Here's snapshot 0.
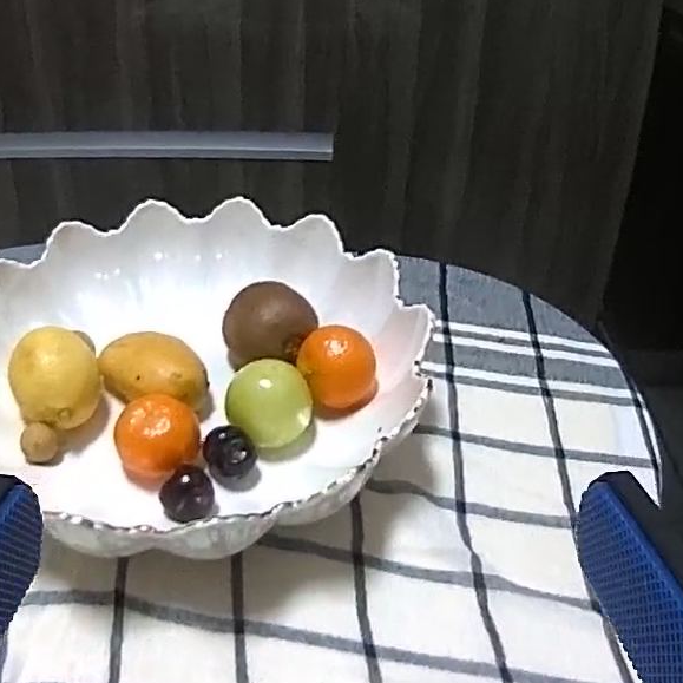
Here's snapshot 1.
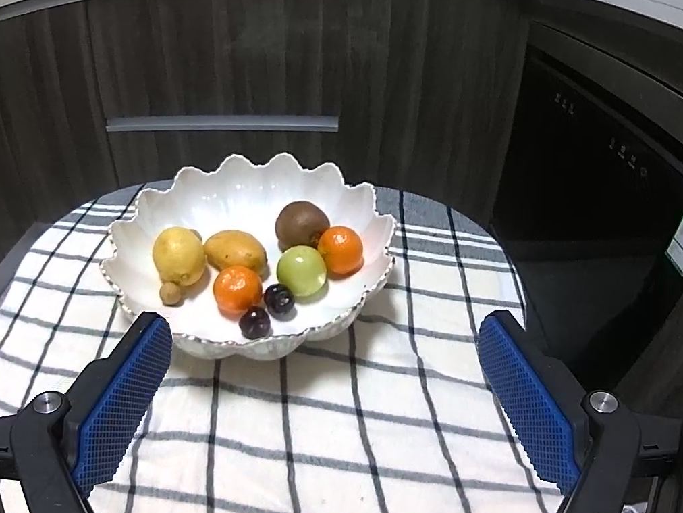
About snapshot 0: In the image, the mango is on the left.
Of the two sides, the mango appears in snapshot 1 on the left.
